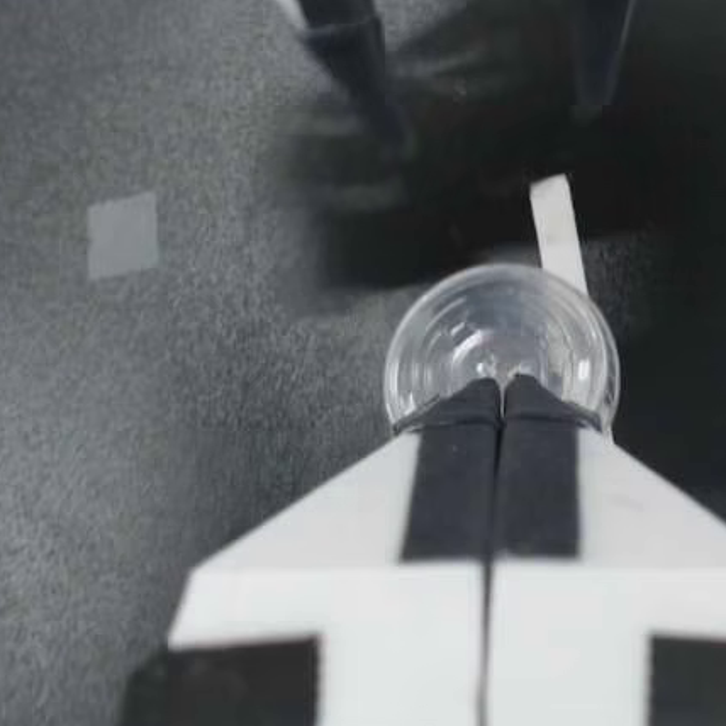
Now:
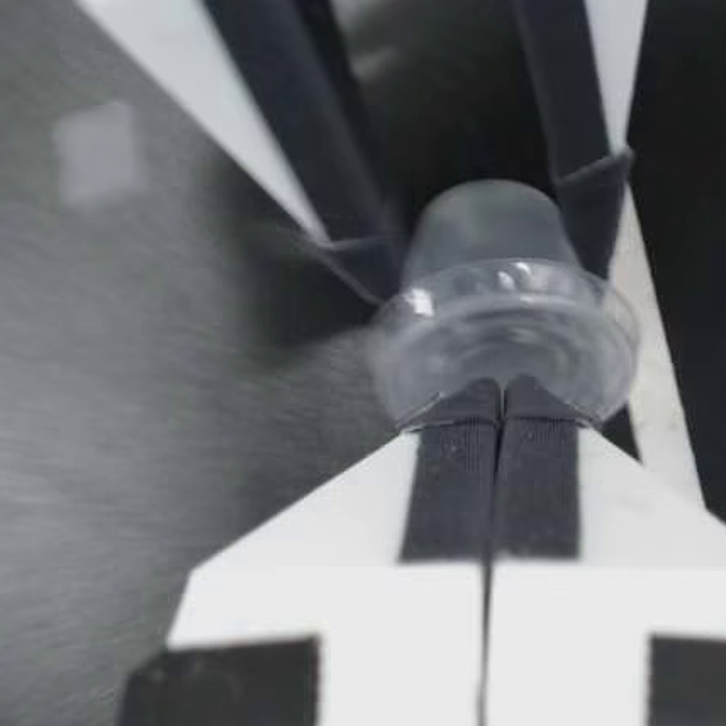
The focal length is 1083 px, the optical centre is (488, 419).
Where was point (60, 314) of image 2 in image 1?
[71, 374]
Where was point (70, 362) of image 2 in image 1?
[77, 417]
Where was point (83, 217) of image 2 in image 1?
[100, 289]
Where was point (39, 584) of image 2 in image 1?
[32, 618]
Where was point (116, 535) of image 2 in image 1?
[107, 577]
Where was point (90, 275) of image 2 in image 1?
[102, 341]
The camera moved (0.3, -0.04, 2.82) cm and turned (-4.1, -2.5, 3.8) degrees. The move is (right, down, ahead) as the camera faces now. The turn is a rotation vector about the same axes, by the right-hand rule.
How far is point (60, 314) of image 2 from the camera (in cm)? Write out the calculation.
Same point in image 1: (71, 374)
Lens distortion: small
Corrected for the turn = (71, 374) rotated by (4.1, 2.5, -3.8) degrees = (118, 323)
Parallax in x = 118 - 60 = 58 px
Pixels from centre = 118 - 488 = -370 px
Depth = (focal length * move right - pixels from centre * move ahead) / parallax = (1083 * 0.3 - (-370) * 2.82) / 58 = (324.9 - (-1043.4)) / 58 = 1368.3 / 58 = 23.6 cm
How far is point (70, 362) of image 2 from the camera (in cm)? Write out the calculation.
Same point in image 1: (77, 417)
Lens distortion: small
Corrected for the turn = (77, 417) rotated by (4.1, 2.5, -3.8) degrees = (128, 365)
Parallax in x = 128 - 70 = 58 px
Pixels from centre = 128 - 488 = -360 px
Depth = (focal length * move right - pixels from centre * move ahead) / parallax = (1083 * 0.3 - (-360) * 2.82) / 58 = (324.9 - (-1015.2)) / 58 = 1340.1 / 58 = 23.1 cm
